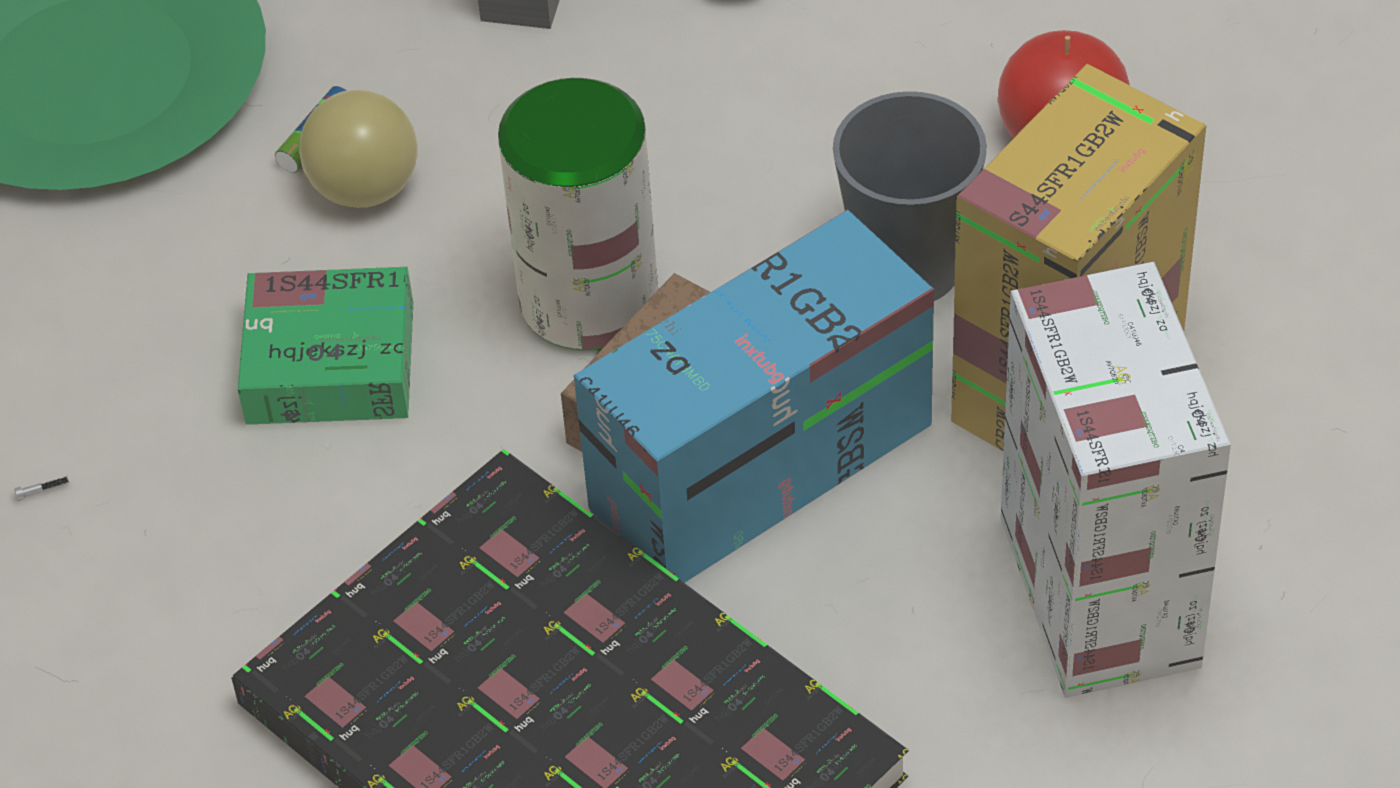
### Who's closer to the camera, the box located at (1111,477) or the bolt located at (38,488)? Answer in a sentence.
The box is closer to the camera.

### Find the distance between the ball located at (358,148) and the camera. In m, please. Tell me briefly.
Depth: 1.61 m.

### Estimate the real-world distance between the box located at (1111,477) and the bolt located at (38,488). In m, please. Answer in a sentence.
It comes to 0.51 m.

